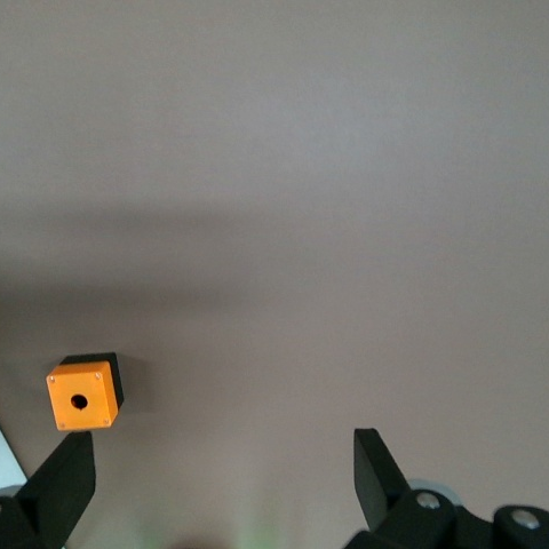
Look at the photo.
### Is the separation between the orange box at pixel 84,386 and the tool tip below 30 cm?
No

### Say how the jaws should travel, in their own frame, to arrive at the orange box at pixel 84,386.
19.9 cm left / 12.4 cm down / 38.3 cm forward

